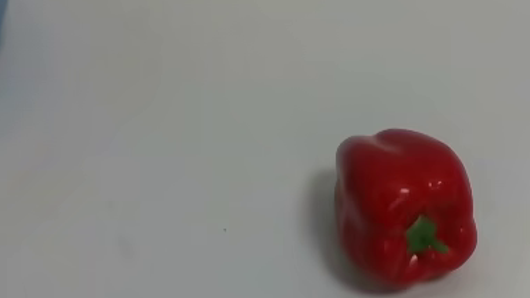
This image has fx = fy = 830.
To tow the bell pepper located at (404, 207) closer to the centre of the photo, which side of it should the rope be tied to, left or right? left
Once the photo is flipped left to right, which side of the frame holds the bell pepper located at (404, 207), right or left? left
